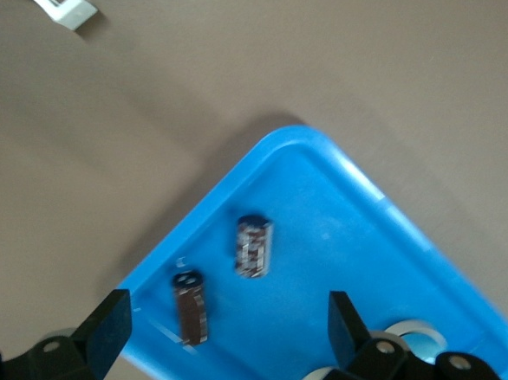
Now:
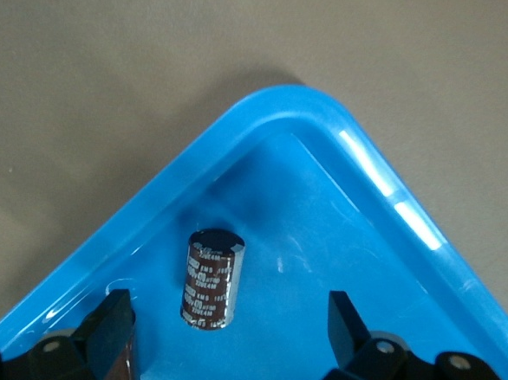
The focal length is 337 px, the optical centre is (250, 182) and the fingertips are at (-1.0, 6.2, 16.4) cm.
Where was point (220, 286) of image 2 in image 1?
[259, 248]
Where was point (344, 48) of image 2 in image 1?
[324, 96]
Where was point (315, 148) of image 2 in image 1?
[312, 160]
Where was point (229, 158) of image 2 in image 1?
[259, 171]
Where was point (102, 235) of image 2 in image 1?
[179, 229]
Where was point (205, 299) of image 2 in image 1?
[249, 258]
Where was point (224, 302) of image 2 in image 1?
[262, 259]
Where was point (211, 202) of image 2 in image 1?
[249, 198]
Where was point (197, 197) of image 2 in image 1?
[239, 197]
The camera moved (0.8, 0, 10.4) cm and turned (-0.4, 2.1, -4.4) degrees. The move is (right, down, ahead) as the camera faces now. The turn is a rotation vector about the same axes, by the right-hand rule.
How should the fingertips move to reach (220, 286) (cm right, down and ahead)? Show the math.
Match in image 1: (259, 248)
Lens distortion: small
Without the rotation = (259, 248) rotated by (0.4, -2.1, 4.4) degrees = (242, 246)
Parallax in y = 246 - 286 = -40 px
Pixels from centre = 246 - 182 = 64 px
Depth = (focal length * move down - pixels from centre * move ahead) / parallax = (337 * 0 - 64 * 10.4) / (-40) = (0 - 665.6) / (-40) = -665.6 / (-40) = 16.6 cm
Right of the camera = (x - centre x) * depth / focal length = (220 - 250) * 16.6 / 337 = -1.5 cm
Down from the camera = (y - centre y) * depth / focal length = (286 - 182) * 16.6 / 337 = 5.1 cm
From the fingertips = (right, down, depth) - fingertips = (-1.5, 5.1, 16.6) - (-1.0, 6.2, 16.4) = (-0.5, -1.1, 0.2) cm
Between the fingers? maybe
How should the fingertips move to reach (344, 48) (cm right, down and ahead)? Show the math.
Match in image 1: (324, 96)
Lens distortion: small
Without the rotation = (324, 96) rotated by (0.4, -2.1, 4.4) degrees = (318, 100)
Parallax in y = 100 - 48 = 52 px
Pixels from centre = 100 - 182 = -82 px
Depth = (focal length * move down - pixels from centre * move ahead) / parallax = (337 * 0 - (-82) * 10.4) / 52 = (0 - (-852.8)) / 52 = 852.8 / 52 = 16.4 cm
Right of the camera = (x - centre x) * depth / focal length = (344 - 250) * 16.4 / 337 = 4.6 cm
Down from the camera = (y - centre y) * depth / focal length = (48 - 182) * 16.4 / 337 = -6.5 cm
From the fingertips = (right, down, depth) - fingertips = (4.6, -6.5, 16.4) - (-1.0, 6.2, 16.4) = (5.6, -12.7, 0.0) cm
Between the fingers? no
